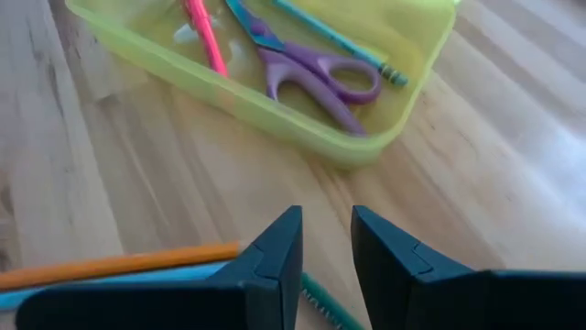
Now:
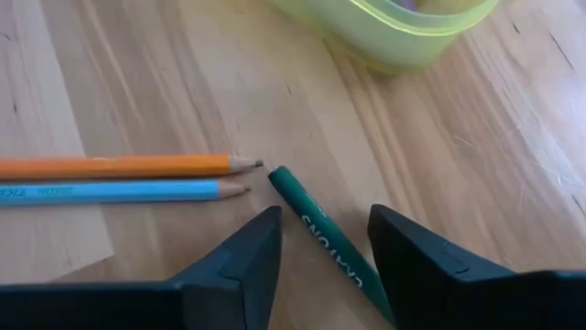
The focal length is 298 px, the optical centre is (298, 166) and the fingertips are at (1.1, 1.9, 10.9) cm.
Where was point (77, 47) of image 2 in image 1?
[118, 172]
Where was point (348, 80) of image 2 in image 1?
[320, 176]
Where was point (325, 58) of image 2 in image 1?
[301, 163]
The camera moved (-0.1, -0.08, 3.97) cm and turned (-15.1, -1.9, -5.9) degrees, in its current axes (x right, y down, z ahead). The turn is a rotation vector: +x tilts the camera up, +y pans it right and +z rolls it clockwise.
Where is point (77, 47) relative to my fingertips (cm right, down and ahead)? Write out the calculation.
In image 1: (118, 172)
Lens distortion: small
Without the rotation = (118, 172) rotated by (15.1, 1.9, 5.9) degrees = (129, 74)
Parallax in x = 129 − 77 = 52 px
Pixels from centre = 129 − 298 = -169 px
Depth = (focal length × move right − pixels from centre × move ahead) / parallax = (298 × (-0.1) − (-169) × 3.97) / 52 = (-29.8 − (-670.93)) / 52 = 641.13 / 52 = 12.3 cm
Right of the camera ≈ -9.3 cm
Down from the camera ≈ -5.0 cm
Offset = (right, down, depth) − fingertips = (-9.3, -5.0, 12.3) − (1.1, 1.9, 10.9) = (-10.4, -6.9, 1.4) cm
Between the fingers? no
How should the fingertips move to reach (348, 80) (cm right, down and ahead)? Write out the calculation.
In image 1: (320, 176)
Lens distortion: small
Without the rotation = (320, 176) rotated by (15.1, 1.9, 5.9) degrees = (334, 99)
Parallax in y = 99 − 80 = 19 px
Pixels from centre = 99 − 166 = -67 px
Depth = (focal length × move down − pixels from centre × move ahead) / parallax = (298 × (-0.08) − (-67) × 3.97) / 19 = (-23.84 − (-265.99)) / 19 = 242.15 / 19 = 12.7 cm
Right of the camera = (x − centre x) × depth / focal length = (348 − 298) × 12.7 / 298 = 2.1 cm
Down from the camera = (y − centre y) × depth / focal length = (80 − 166) × 12.7 / 298 = -3.7 cm
Offset = (right, down, depth) − fingertips = (2.1, -3.7, 12.7) − (1.1, 1.9, 10.9) = (1.0, -5.6, 1.8) cm
Between the fingers? no
